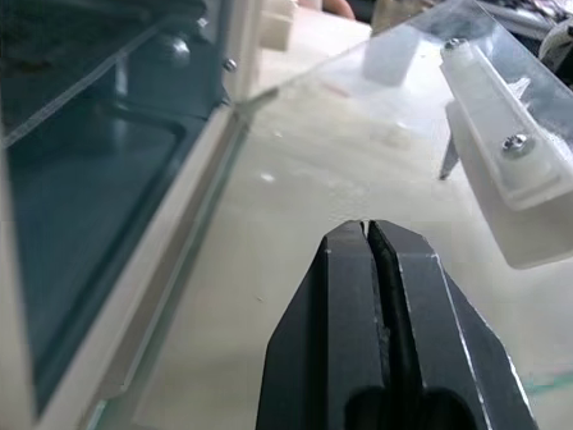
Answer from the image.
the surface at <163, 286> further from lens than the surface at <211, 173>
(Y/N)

N.

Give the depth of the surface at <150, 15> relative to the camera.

Approximately 12.2 inches.

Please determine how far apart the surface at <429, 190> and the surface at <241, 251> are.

Approximately 6.3 inches.

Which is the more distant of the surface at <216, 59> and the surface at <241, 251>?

The surface at <216, 59>.

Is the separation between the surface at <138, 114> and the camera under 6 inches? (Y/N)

N.

